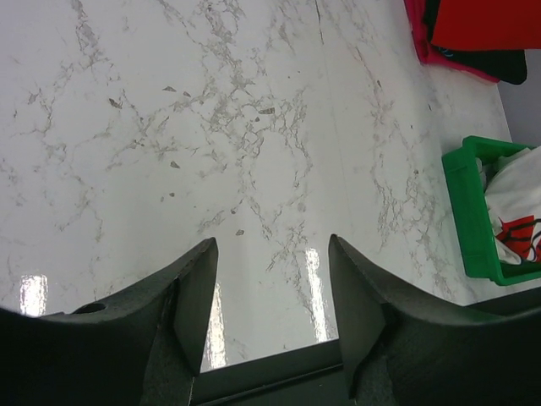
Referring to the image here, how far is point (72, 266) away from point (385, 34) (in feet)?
2.008

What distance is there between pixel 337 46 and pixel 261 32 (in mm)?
139

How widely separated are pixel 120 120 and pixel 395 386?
356mm

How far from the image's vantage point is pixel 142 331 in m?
0.067

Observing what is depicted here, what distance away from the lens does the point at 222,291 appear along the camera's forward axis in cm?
35.7

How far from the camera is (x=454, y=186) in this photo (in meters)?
0.574

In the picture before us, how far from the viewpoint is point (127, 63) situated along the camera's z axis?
0.361m

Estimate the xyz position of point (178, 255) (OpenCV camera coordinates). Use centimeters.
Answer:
(-10.0, 5.3, 34.3)

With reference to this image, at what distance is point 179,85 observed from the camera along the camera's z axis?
386 mm

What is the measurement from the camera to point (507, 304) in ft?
1.967

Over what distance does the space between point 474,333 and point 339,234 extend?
0.411m

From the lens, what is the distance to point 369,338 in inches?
3.40

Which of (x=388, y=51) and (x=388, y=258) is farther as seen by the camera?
(x=388, y=51)

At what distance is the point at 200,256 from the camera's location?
118mm

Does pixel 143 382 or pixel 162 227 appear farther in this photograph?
pixel 162 227

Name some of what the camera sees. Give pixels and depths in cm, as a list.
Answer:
- crate [463, 211]: 55.7 cm

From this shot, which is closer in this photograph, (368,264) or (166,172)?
(368,264)

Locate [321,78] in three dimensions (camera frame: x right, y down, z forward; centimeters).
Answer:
(7.0, -19.0, 49.8)
